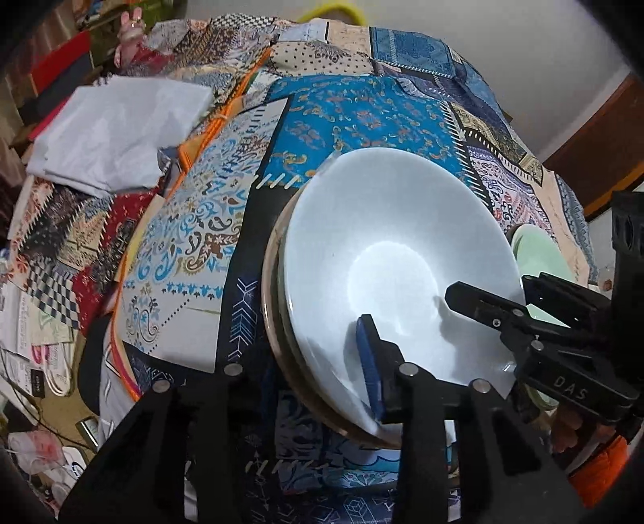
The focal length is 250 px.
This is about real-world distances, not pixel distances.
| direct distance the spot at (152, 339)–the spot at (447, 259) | 199 mm |
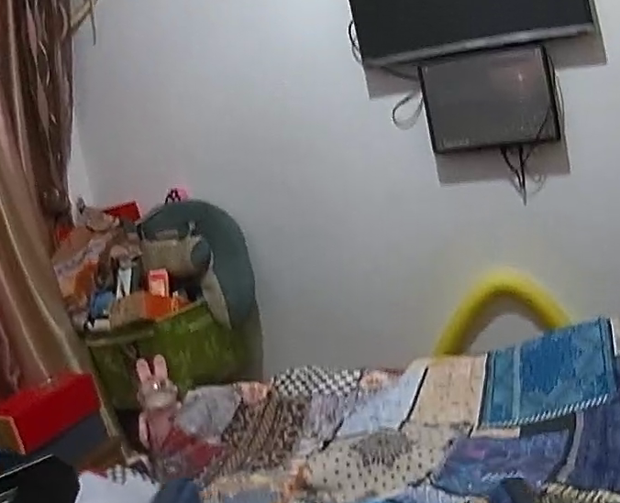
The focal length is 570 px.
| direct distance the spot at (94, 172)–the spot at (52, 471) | 2432 mm |
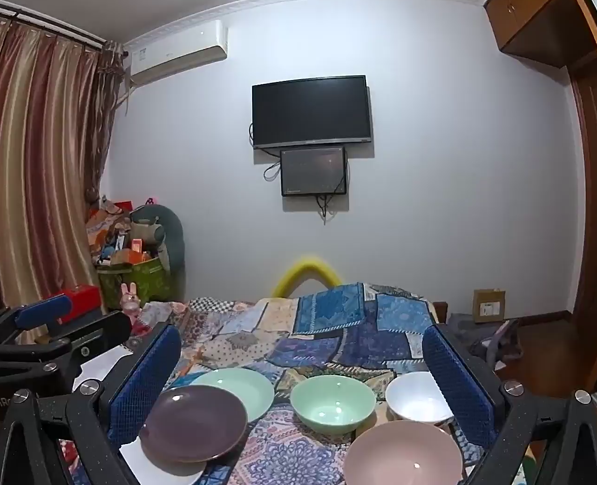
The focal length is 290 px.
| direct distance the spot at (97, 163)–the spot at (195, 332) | 1696 mm |
